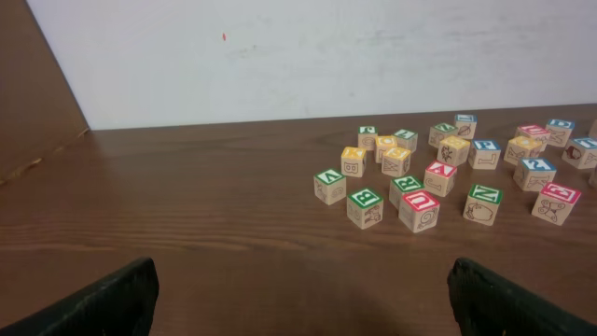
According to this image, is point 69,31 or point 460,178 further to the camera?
point 69,31

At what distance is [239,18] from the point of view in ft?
1.748

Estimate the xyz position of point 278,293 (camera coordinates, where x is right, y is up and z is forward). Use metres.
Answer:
(-0.021, -0.115, 0.277)

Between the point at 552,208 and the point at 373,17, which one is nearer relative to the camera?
the point at 552,208

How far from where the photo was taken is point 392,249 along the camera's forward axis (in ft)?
1.012

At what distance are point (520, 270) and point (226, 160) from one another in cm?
40.9

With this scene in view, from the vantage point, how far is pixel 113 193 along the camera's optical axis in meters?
0.444

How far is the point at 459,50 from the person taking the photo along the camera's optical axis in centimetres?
53.4

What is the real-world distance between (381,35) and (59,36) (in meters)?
0.605

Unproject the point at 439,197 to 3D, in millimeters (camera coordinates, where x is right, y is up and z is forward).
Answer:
(171, -36, 372)

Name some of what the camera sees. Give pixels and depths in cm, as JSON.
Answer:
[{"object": "white wall", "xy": [308, 56], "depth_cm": 55.8}]

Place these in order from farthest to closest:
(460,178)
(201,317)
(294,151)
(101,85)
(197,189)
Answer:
1. (101,85)
2. (294,151)
3. (197,189)
4. (460,178)
5. (201,317)

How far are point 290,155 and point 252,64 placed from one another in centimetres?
20.6

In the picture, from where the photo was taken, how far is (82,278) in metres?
0.311

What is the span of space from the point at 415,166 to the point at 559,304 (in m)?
0.225

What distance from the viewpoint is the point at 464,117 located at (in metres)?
0.488

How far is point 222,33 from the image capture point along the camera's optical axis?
548mm

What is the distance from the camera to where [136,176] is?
481mm
